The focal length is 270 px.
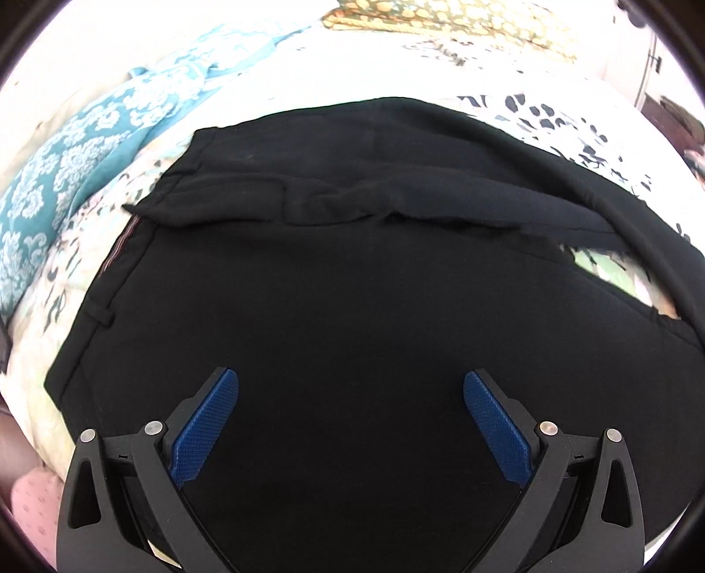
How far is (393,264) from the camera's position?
13.4 cm

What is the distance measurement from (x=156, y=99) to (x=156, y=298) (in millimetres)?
479

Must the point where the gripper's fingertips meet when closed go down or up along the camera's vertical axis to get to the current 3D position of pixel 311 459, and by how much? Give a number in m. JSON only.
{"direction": "down", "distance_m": 0.035}

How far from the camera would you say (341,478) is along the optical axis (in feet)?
0.301

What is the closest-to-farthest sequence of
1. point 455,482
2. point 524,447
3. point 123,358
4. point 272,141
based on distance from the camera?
1. point 524,447
2. point 455,482
3. point 123,358
4. point 272,141

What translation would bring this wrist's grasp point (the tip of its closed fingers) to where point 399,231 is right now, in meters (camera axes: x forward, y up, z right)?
(0.013, 0.067, 0.028)

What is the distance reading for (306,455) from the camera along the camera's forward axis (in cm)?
9.7

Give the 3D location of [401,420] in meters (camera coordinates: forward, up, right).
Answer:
(0.101, -0.053, 0.021)

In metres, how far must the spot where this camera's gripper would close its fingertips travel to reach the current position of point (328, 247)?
0.060

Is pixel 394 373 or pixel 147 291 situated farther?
pixel 147 291

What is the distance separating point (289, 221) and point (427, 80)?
0.349 meters

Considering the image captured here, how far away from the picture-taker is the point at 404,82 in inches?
11.90

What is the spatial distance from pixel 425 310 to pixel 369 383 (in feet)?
0.137

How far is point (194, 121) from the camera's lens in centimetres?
31.2

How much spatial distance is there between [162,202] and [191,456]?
0.196m

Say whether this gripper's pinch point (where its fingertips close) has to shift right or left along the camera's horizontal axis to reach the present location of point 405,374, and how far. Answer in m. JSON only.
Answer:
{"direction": "right", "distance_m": 0.024}

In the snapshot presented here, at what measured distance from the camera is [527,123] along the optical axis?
0.788 ft

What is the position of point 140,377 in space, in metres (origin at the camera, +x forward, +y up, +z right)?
(0.116, -0.049, -0.119)

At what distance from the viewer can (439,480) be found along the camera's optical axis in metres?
0.087

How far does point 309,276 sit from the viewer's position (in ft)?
0.443

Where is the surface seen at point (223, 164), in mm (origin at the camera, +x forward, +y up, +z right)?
(203, 112, -110)

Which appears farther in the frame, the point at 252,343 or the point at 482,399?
the point at 252,343

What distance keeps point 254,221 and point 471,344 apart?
14.0 cm

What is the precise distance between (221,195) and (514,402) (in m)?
0.202

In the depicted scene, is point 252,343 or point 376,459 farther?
point 252,343

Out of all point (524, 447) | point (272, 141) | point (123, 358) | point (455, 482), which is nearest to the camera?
point (524, 447)

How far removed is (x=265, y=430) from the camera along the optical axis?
0.103 m
